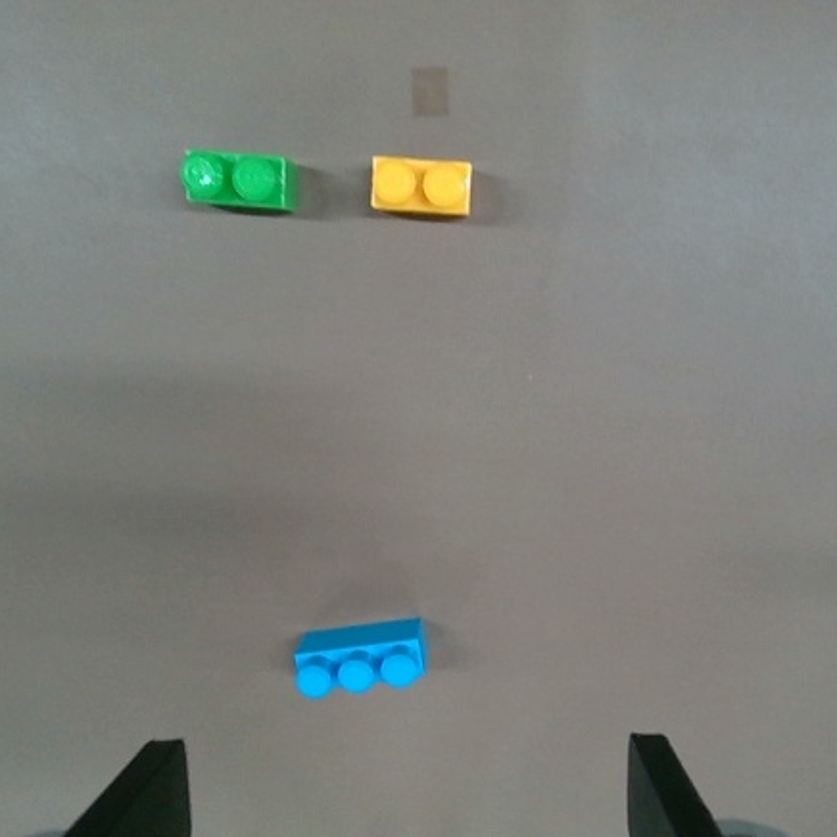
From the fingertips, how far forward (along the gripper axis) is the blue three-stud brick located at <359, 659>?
0.369 m from the fingertips.

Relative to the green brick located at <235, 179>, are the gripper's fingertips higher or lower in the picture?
The gripper's fingertips are lower in the picture.

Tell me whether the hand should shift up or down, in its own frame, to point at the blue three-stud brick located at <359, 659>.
Go down.

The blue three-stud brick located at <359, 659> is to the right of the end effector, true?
No

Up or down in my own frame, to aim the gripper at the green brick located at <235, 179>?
You'd move up.

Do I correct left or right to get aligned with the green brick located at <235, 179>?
I'd say left.

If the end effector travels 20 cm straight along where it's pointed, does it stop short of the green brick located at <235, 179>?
Yes

